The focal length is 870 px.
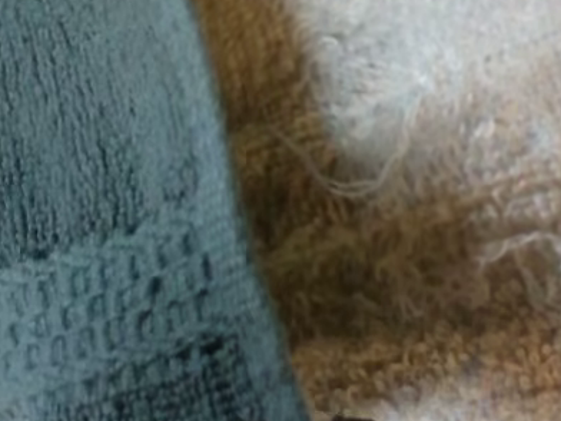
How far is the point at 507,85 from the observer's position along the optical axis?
158 mm

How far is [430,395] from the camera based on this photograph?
0.569 feet

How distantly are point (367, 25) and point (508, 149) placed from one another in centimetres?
3.5

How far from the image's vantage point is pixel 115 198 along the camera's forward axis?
0.153 m

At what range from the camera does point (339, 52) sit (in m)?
0.170

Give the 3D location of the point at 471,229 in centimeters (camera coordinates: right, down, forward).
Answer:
(3.6, 0.4, 16.7)

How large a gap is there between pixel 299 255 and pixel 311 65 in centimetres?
3.9

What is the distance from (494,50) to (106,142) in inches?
2.74

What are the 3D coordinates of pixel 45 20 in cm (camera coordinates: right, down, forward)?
(-4.1, -3.3, 15.5)

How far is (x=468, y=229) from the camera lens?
167mm

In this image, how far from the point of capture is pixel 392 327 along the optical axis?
176mm

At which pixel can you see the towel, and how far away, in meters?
(3,196), 0.162 meters

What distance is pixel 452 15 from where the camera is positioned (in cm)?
15.8

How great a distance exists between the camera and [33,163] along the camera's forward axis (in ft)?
0.524
